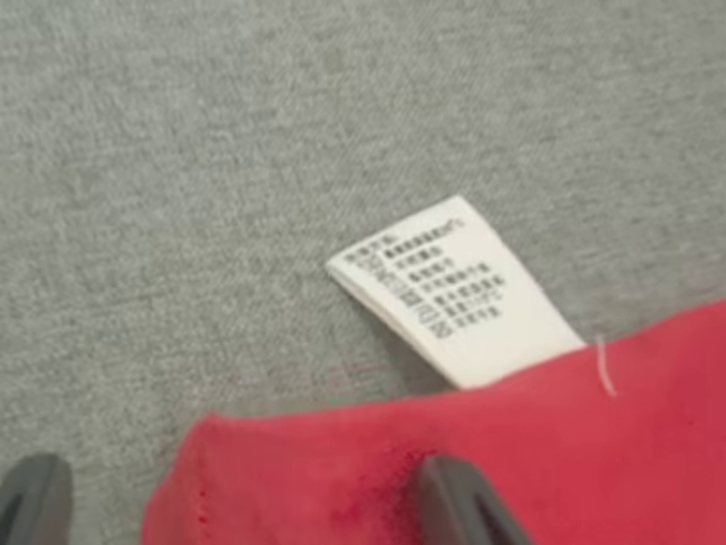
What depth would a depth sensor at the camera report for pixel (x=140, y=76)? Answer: 142 mm.
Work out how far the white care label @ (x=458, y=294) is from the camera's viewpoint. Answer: 136 mm.
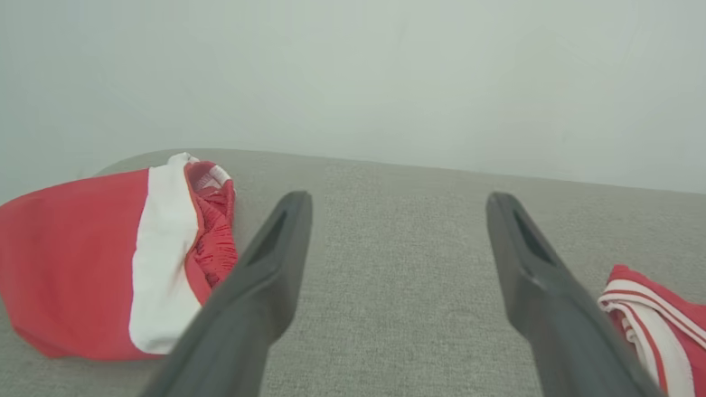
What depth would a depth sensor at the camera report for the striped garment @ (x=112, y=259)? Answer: 274 mm.
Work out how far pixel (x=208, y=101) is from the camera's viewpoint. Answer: 674 mm.
